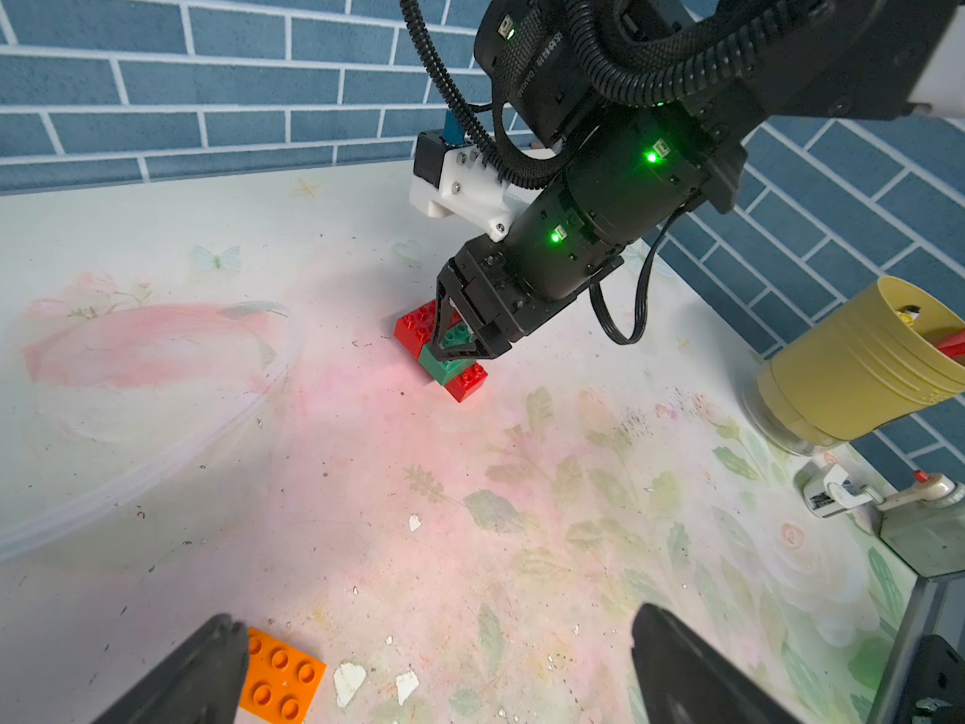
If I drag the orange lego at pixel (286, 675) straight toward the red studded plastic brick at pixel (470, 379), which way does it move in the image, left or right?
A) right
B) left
A

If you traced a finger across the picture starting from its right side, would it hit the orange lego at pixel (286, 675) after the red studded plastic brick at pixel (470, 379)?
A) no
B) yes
B

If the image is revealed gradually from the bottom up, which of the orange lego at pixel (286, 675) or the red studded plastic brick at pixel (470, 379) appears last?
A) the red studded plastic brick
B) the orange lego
A

